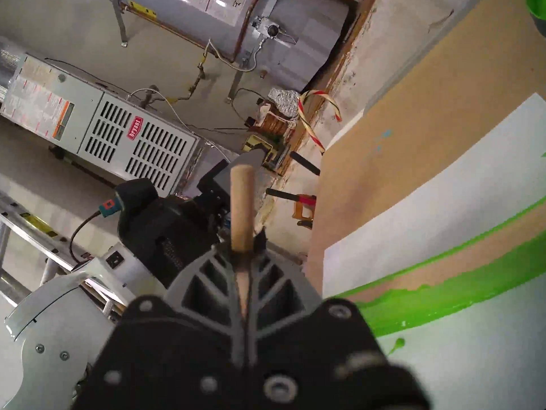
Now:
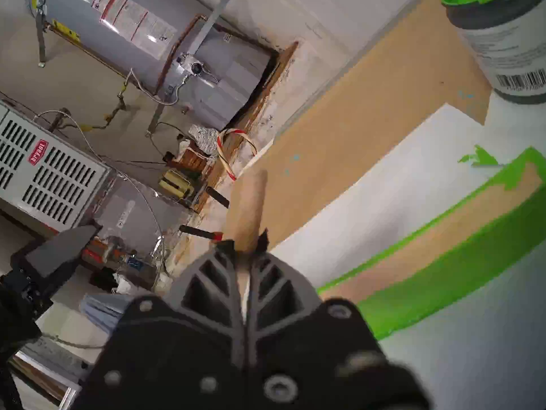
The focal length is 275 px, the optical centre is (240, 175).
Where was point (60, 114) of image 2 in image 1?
[150, 91]
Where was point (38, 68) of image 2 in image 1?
[121, 48]
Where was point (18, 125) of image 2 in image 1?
[114, 105]
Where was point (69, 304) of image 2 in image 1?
hidden
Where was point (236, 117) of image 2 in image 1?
[316, 76]
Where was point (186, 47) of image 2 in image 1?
[260, 10]
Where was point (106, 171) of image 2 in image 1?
[195, 140]
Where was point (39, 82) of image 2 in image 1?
[124, 61]
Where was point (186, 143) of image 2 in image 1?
[267, 107]
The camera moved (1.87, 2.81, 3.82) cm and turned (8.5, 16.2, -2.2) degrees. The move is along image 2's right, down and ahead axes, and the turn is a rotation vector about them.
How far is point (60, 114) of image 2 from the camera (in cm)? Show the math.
In image 1: (150, 91)
Lens distortion: too large to triangulate
Depth by eye ≈ 119.5 cm
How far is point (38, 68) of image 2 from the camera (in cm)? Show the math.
In image 1: (121, 48)
Lens distortion: too large to triangulate
Depth by eye ≈ 173.5 cm
